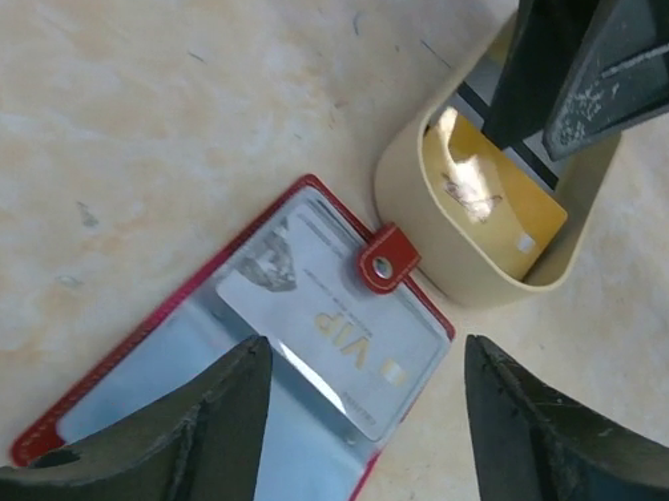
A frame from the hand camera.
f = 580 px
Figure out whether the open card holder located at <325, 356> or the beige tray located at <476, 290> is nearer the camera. Between the beige tray located at <476, 290> and the open card holder located at <325, 356>, the one that comes first in depth is the open card holder.
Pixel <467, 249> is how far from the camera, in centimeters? Pixel <467, 249> is at a depth of 24.5 centimeters.
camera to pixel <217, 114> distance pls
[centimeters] From the lens, pixel <217, 114> is about 25.4 centimeters away.
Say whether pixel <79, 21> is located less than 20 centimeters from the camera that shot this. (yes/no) No
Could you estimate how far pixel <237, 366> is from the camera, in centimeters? The depth of pixel <237, 366> is 11.8 centimeters.
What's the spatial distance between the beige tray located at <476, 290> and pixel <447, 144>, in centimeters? The actual distance between the beige tray located at <476, 290> and pixel <447, 144> is close to 7.1 centimeters.
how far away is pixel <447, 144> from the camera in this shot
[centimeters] Looking through the camera, pixel <447, 144> is about 27.4 centimeters away.
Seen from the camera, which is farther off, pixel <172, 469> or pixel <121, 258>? In this photo, of pixel <172, 469> and pixel <121, 258>, the more distant one is pixel <121, 258>.
